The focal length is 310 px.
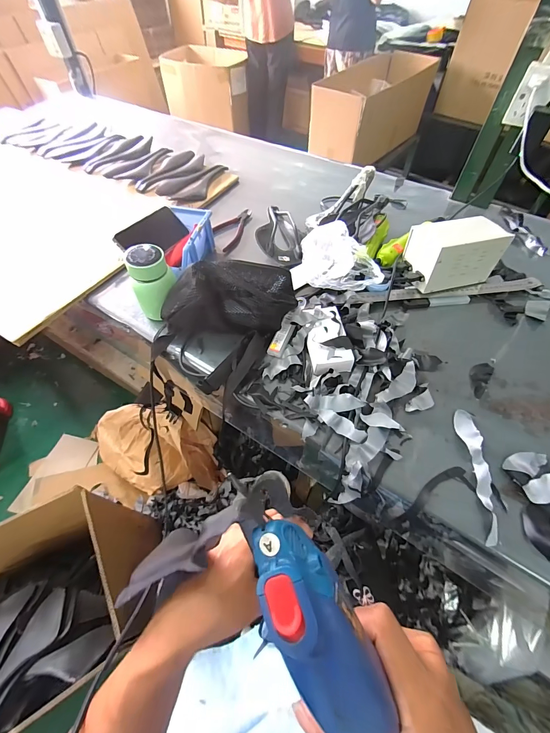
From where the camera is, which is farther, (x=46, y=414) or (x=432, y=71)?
(x=432, y=71)

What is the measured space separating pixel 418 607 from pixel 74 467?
4.349 feet

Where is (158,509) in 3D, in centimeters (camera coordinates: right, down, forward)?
(-43.0, 52.7, 112.8)

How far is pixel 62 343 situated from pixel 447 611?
182.2 cm

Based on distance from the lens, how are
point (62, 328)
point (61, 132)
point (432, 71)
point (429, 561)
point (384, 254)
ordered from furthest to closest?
point (432, 71) > point (62, 328) > point (61, 132) > point (429, 561) > point (384, 254)

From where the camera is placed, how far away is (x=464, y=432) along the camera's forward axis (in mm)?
451

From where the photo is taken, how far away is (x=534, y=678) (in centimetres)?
85.4

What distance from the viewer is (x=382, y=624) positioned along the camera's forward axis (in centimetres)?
17.2

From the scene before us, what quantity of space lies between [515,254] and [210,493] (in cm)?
112.5

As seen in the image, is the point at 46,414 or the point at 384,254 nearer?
the point at 384,254

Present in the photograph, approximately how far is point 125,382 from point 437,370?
127.8 centimetres

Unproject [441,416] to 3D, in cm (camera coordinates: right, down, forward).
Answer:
(25.7, 7.7, 47.3)

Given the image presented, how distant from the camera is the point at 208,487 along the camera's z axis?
1.084 meters

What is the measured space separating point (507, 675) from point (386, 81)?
9.809 feet

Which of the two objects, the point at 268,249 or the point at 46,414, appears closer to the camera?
the point at 268,249

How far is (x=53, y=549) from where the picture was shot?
0.771m

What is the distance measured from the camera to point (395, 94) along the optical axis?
1.699m

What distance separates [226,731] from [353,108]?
7.125ft

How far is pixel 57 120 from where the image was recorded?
1128mm

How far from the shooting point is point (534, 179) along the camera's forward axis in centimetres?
60.9

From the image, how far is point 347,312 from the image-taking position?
1.857 ft

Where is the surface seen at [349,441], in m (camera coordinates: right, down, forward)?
(0.106, 0.106, 0.437)

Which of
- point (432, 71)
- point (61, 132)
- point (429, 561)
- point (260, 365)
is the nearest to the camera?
point (260, 365)
